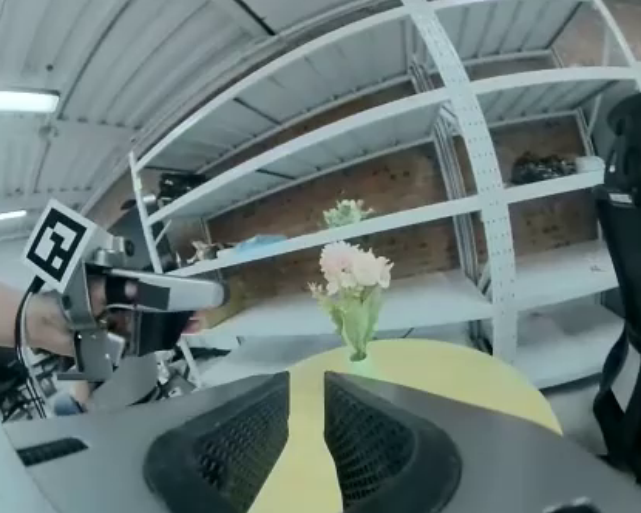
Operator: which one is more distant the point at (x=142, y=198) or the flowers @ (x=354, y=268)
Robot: point at (x=142, y=198)
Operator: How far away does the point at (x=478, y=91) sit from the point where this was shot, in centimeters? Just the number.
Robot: 68.3
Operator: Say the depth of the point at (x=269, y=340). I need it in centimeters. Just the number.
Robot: 199.2
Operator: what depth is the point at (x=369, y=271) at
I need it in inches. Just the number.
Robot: 12.4
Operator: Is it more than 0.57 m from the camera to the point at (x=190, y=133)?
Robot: Yes
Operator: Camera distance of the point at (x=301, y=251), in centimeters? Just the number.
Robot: 176.0
